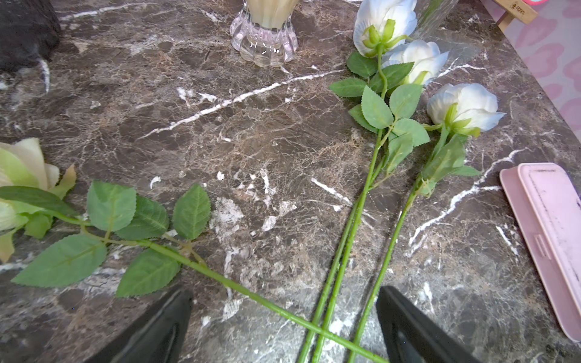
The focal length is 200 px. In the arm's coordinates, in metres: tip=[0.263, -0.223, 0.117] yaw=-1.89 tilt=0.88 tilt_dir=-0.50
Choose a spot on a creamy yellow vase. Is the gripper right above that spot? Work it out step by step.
Creamy yellow vase: at (261, 28)
Where the gripper would land: (259, 283)
Gap right in the picture ≈ -0.015 m
Gap up in the picture ≈ 0.263 m
Picture right, in the arm's axes = (cos(yaw), sin(yaw)) = (cos(-1.89), sin(-1.89)) = (-0.314, -0.949)
Picture up, in the arm's axes = (-sin(yaw), cos(yaw)) = (0.949, -0.314)
Move = gap right × picture right + gap up × picture up = -0.015 × (-0.314, -0.949) + 0.263 × (0.949, -0.314) = (0.254, -0.068) m
New position = tip + move = (0.263, -0.223) + (0.254, -0.068) = (0.517, -0.291) m
Distance to move = √(0.254² + (-0.068)²) = 0.263 m
Lined up (within 0.02 m)? 0.263 ≥ 0.02, so no
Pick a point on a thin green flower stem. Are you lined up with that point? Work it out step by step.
Thin green flower stem: at (144, 242)
Where the gripper would land: (259, 283)
Gap right in the picture ≈ -0.102 m
Gap up in the picture ≈ 0.032 m
Picture right, in the arm's axes = (cos(yaw), sin(yaw)) = (cos(-1.89), sin(-1.89)) = (-0.314, -0.949)
Picture up, in the arm's axes = (-sin(yaw), cos(yaw)) = (0.949, -0.314)
Move = gap right × picture right + gap up × picture up = -0.102 × (-0.314, -0.949) + 0.032 × (0.949, -0.314) = (0.062, 0.087) m
New position = tip + move = (0.263, -0.223) + (0.062, 0.087) = (0.325, -0.136) m
Distance to move = √(0.062² + 0.087²) = 0.107 m
Lined up (within 0.02 m)? 0.107 ≥ 0.02, so no
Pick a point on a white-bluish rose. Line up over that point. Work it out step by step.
White-bluish rose: at (418, 52)
Where the gripper would land: (259, 283)
Gap right in the picture ≈ 0.183 m
Gap up in the picture ≈ 0.250 m
Picture right, in the arm's axes = (cos(yaw), sin(yaw)) = (cos(-1.89), sin(-1.89)) = (-0.314, -0.949)
Picture up, in the arm's axes = (-sin(yaw), cos(yaw)) = (0.949, -0.314)
Move = gap right × picture right + gap up × picture up = 0.183 × (-0.314, -0.949) + 0.250 × (0.949, -0.314) = (0.180, -0.252) m
New position = tip + move = (0.263, -0.223) + (0.180, -0.252) = (0.443, -0.475) m
Distance to move = √(0.180² + (-0.252)²) = 0.310 m
Lined up before moving (within 0.02 m)? 0.310 ≥ 0.02, so no
